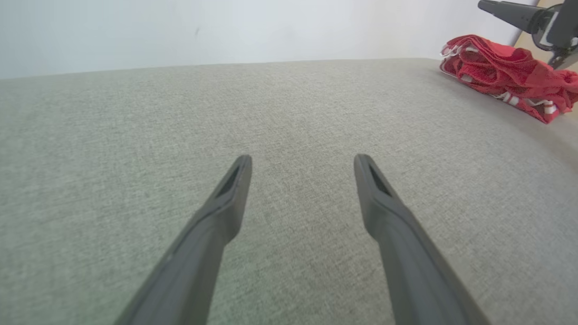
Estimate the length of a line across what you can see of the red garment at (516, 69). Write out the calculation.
Actual size ≈ 6.8 cm
Opposite edges: (502, 100), (527, 49)
Apparent size = √((527 - 502)² + (100 - 49)²) = 57 px
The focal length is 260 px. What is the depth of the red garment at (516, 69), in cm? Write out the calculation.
Depth = focal length × actual size / apparent size = 260 × 6.8 / 57 = 31.0 cm
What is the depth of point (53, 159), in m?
0.131
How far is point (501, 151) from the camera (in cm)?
22.1
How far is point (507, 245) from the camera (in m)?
0.140
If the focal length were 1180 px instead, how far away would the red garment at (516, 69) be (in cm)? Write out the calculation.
Depth = focal length × actual size / apparent size = 1180 × 6.8 / 57 = 140.8 cm
